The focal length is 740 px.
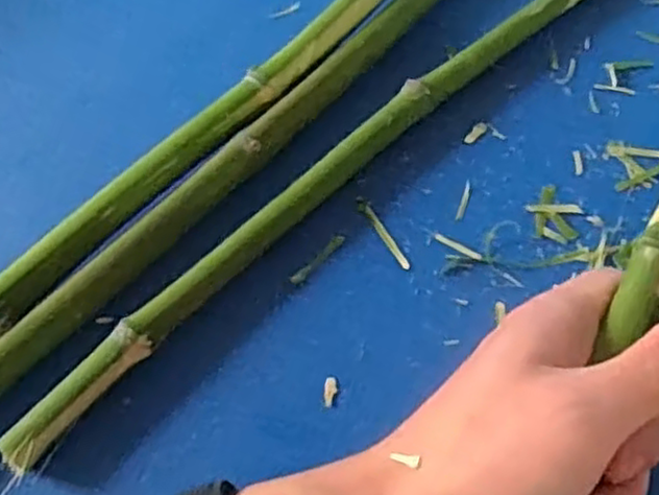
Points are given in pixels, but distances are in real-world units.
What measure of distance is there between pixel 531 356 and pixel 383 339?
10.5 cm

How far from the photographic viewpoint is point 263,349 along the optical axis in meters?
0.34

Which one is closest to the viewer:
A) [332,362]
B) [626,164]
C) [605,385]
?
[605,385]

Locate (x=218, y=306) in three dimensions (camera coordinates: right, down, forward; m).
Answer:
(-0.051, 0.026, 0.343)

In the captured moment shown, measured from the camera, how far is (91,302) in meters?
0.34

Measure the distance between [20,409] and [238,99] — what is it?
6.97 inches

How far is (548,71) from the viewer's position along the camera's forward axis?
40.7 centimetres

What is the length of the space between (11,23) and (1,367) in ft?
0.76

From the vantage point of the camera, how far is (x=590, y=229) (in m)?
0.36

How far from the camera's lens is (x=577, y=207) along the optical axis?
0.36m

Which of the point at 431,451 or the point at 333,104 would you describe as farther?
the point at 333,104

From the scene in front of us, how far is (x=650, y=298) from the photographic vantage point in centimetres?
26.8

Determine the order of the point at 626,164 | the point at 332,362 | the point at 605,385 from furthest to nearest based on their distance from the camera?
1. the point at 626,164
2. the point at 332,362
3. the point at 605,385

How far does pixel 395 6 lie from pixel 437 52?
0.118 ft

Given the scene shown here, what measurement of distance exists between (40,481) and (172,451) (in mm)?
53

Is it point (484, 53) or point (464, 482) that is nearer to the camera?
point (464, 482)

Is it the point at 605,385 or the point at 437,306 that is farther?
the point at 437,306

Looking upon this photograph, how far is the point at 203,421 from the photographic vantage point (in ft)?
1.09

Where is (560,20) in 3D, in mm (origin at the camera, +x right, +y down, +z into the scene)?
(135, -132, 422)

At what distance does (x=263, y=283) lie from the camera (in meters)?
0.35

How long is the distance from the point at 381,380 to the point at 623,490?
110 millimetres

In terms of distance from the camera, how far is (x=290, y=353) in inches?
13.37

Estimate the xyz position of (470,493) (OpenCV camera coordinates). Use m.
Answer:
(0.042, 0.072, 0.226)
